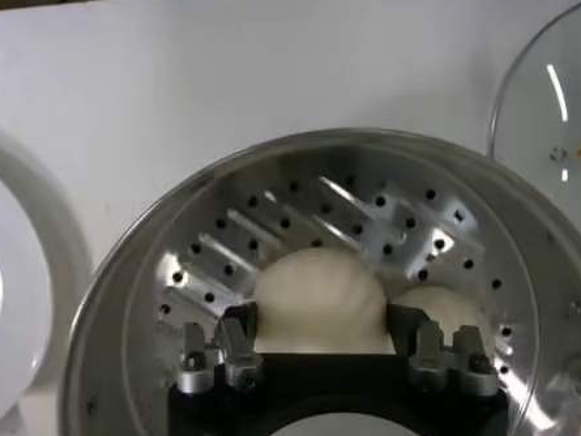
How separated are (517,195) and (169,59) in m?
0.326

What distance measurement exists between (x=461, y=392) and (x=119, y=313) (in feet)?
0.638

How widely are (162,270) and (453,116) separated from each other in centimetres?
31.6

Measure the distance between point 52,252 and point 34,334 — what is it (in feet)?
0.252

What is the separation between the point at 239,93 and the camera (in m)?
0.408

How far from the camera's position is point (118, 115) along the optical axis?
40.4cm

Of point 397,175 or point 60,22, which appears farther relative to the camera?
point 60,22

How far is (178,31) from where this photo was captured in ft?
1.308

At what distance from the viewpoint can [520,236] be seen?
0.268m

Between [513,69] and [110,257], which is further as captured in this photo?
[513,69]

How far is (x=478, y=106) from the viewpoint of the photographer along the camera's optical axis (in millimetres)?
426

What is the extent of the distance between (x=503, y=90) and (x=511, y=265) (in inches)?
8.81

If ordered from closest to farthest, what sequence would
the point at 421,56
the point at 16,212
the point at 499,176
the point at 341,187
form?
the point at 499,176
the point at 341,187
the point at 16,212
the point at 421,56

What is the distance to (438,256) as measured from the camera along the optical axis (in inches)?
11.17

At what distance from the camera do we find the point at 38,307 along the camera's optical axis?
401mm

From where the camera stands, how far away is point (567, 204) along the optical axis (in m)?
0.443

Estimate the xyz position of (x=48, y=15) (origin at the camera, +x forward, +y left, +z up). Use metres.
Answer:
(0.390, 0.216, 0.182)

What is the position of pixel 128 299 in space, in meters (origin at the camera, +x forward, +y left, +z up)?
(0.262, 0.097, -0.049)

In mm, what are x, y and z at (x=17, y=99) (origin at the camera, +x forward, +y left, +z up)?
(398, 248, 108)

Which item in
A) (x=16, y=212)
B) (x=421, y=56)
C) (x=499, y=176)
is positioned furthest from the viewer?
(x=421, y=56)

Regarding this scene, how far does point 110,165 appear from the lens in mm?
409

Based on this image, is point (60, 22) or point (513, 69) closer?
point (60, 22)

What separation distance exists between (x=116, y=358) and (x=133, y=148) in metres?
0.214
